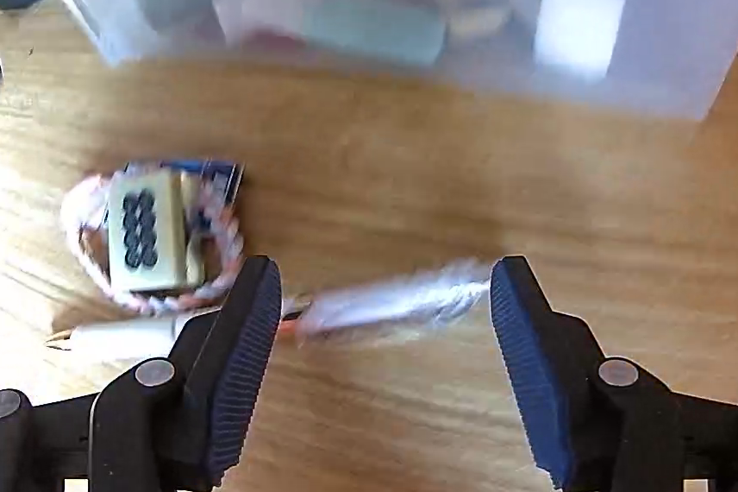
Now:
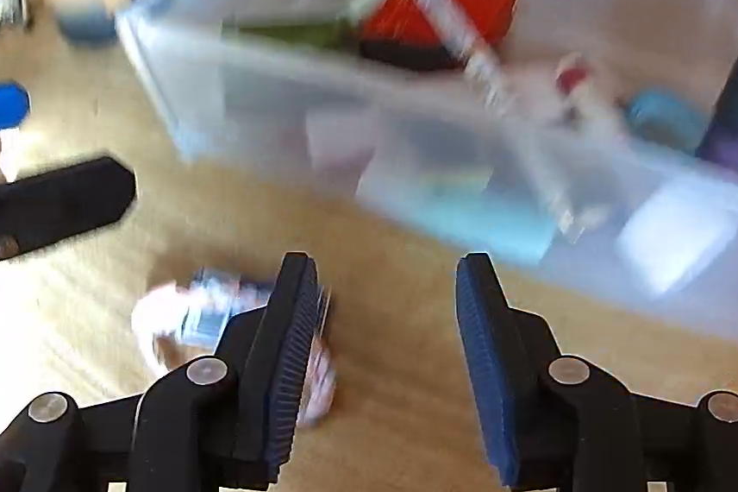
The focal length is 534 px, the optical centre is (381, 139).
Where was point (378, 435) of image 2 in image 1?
[308, 260]
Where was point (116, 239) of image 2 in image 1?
[55, 150]
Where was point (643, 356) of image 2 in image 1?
[575, 143]
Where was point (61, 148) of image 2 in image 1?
[3, 95]
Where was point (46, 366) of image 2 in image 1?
out of view
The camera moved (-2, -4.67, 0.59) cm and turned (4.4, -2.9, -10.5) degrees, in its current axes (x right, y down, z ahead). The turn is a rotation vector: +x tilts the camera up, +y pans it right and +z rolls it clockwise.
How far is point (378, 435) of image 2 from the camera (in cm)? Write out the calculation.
In image 1: (308, 260)
Lens distortion: too large to triangulate
Depth by eye ~ 14.5 cm
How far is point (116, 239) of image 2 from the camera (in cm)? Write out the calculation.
In image 1: (55, 150)
Lens distortion: too large to triangulate
Depth by eye ~ 20.3 cm
